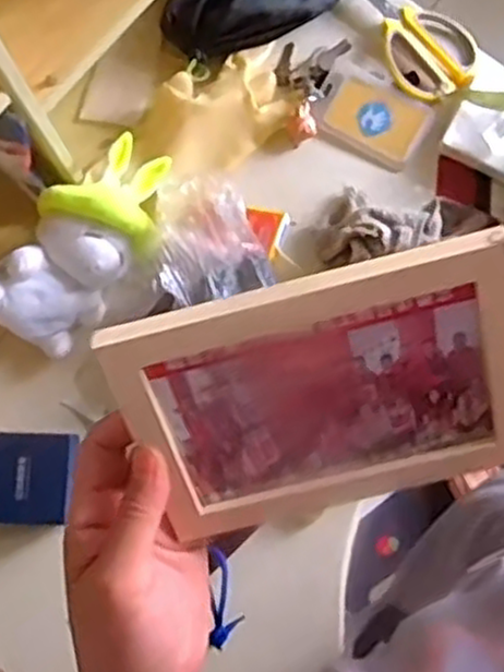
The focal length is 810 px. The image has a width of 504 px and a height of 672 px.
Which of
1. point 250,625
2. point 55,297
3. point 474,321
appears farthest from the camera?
point 250,625

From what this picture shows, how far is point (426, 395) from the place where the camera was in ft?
1.177

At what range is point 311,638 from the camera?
79.7 centimetres

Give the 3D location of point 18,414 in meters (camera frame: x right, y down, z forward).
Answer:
(-0.226, 0.074, 0.789)

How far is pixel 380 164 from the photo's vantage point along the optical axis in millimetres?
796

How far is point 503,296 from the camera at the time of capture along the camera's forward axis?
32.6cm

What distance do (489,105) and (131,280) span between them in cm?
38.1

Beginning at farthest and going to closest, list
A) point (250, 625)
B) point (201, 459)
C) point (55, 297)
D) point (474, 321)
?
1. point (250, 625)
2. point (55, 297)
3. point (201, 459)
4. point (474, 321)

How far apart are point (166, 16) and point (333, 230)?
279mm

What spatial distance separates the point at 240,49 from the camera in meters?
0.789

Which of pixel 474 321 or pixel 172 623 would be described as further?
pixel 172 623

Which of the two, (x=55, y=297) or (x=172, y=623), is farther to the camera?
(x=55, y=297)

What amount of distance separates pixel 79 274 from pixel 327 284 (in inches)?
16.73

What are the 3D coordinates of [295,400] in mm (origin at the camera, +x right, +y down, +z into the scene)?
(19, 28, 357)

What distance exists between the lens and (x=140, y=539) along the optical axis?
0.345m

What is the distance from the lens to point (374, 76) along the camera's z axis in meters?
0.787

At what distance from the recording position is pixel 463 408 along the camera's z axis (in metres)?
0.364

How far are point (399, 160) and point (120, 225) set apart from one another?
0.949 feet

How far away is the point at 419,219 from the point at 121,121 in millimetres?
313

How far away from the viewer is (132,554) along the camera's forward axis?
34.3 cm

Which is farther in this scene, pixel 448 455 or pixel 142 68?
pixel 142 68

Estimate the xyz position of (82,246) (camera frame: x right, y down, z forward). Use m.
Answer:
(-0.146, -0.078, 0.695)

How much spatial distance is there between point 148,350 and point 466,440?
153 millimetres
